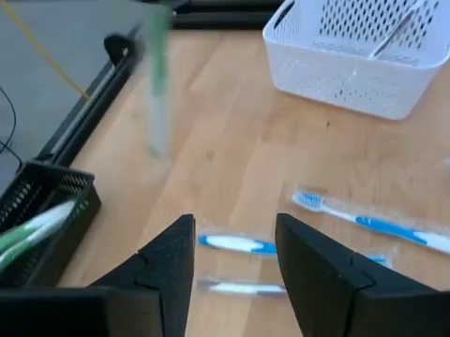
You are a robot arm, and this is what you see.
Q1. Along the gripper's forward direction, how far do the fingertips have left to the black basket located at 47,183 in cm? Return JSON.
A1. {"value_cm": 27.4}

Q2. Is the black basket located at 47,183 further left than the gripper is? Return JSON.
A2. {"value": true}

